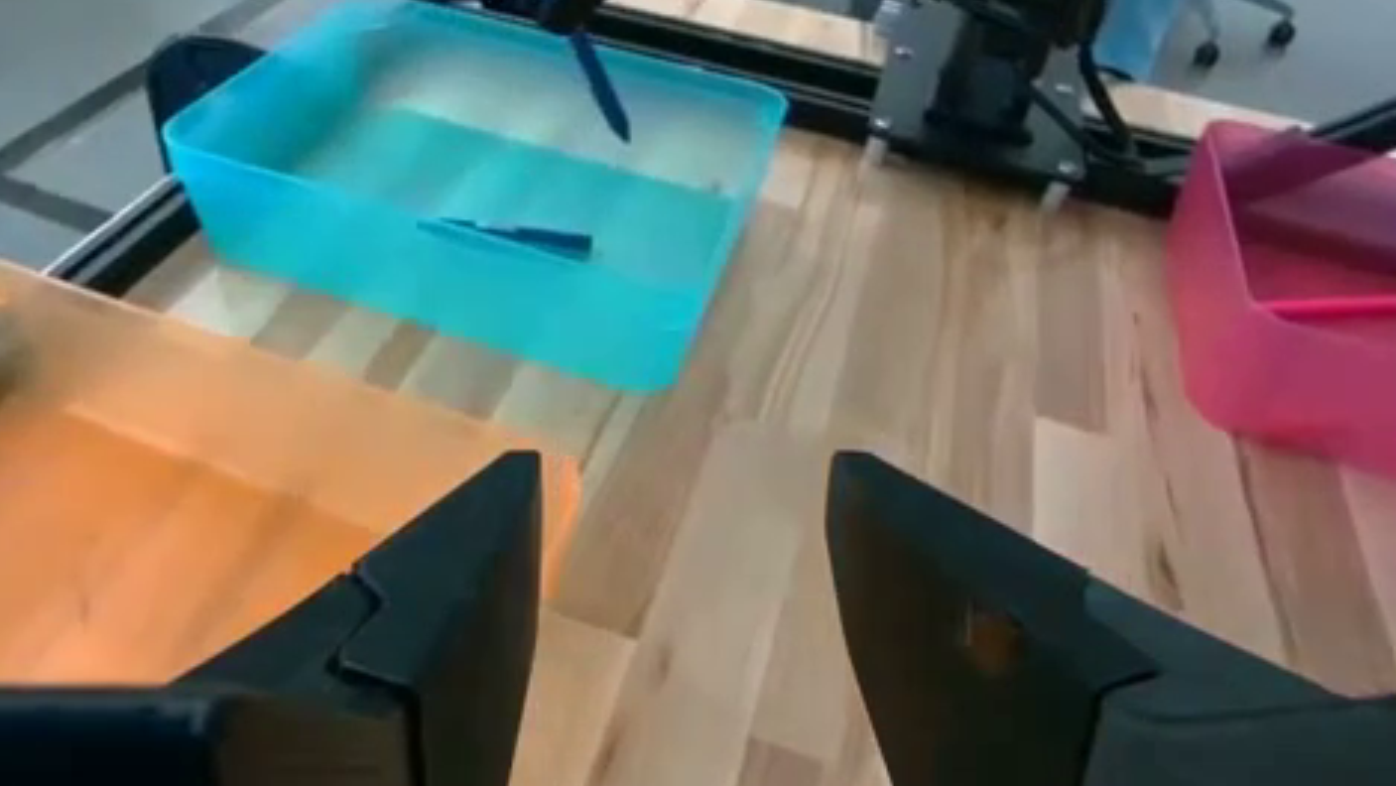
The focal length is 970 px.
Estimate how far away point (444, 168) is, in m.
0.539
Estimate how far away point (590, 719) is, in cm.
31.2
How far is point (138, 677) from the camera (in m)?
0.309
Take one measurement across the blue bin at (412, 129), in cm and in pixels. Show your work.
Real span: about 26.7 cm
Edge pixels: (221, 89), (729, 249)
Span in pixels = sqrt((729 - 221)^2 + (249 - 89)^2) = 533 px
